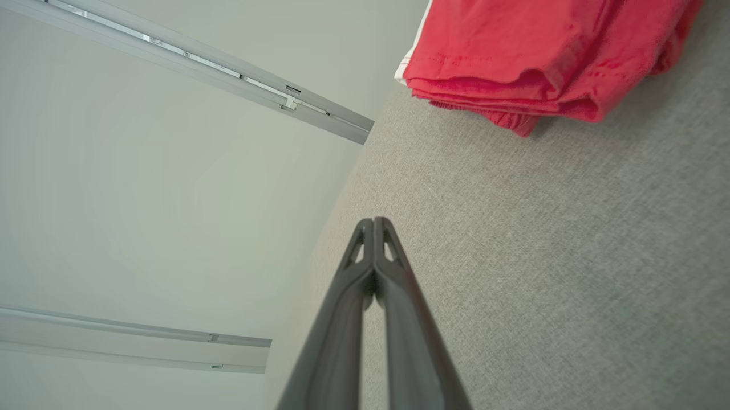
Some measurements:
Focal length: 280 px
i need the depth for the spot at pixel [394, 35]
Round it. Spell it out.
Sixty-one centimetres.
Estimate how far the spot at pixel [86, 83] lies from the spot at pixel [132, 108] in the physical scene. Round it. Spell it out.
Nine centimetres.
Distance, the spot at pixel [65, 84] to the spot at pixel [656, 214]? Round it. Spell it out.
Eighty-nine centimetres.
